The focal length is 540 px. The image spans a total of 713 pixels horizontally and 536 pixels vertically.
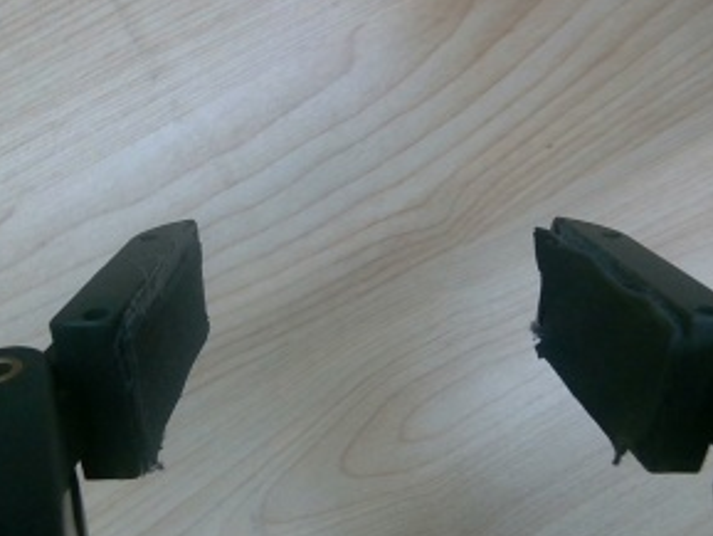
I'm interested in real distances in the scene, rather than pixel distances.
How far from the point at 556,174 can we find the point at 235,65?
0.386ft

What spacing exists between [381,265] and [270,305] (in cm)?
3.9

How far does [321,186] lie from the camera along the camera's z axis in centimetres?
18.3

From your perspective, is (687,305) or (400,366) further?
(400,366)

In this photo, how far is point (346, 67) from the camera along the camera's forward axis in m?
0.188

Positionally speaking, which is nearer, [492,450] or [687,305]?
[687,305]

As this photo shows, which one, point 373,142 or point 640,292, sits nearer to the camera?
point 640,292

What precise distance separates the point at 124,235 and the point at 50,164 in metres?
0.037

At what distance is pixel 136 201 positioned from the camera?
7.11 inches

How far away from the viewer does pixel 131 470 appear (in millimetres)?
78

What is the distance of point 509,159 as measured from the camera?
0.185 metres

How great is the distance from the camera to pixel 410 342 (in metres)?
0.178

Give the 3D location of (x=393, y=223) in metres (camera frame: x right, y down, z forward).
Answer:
(0.012, -0.015, 0.182)

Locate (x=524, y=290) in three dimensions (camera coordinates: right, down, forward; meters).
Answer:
(0.056, 0.007, 0.181)

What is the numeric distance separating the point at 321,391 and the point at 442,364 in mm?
41

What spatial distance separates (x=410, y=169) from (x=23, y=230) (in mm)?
134

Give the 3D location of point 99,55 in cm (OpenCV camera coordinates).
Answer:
(-9.1, -7.5, 18.6)

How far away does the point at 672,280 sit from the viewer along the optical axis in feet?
0.268

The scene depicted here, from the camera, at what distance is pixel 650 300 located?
7.8 cm

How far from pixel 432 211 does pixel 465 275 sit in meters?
0.024

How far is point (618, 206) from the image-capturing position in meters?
0.185
